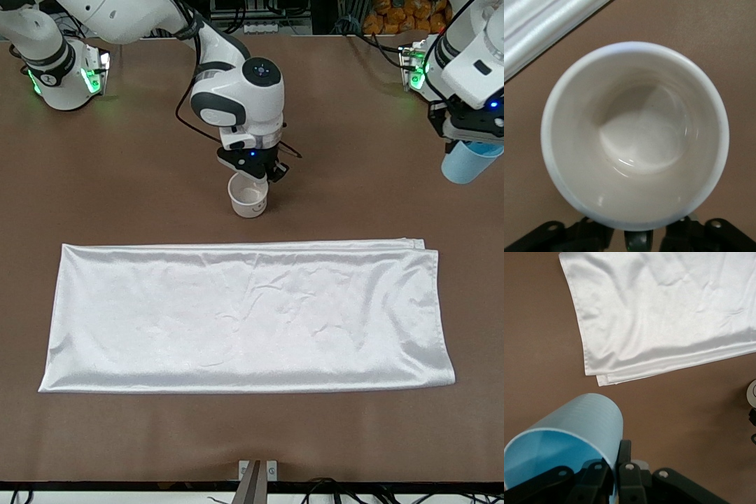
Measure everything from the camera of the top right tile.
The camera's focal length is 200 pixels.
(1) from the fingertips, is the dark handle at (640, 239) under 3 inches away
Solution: Yep.
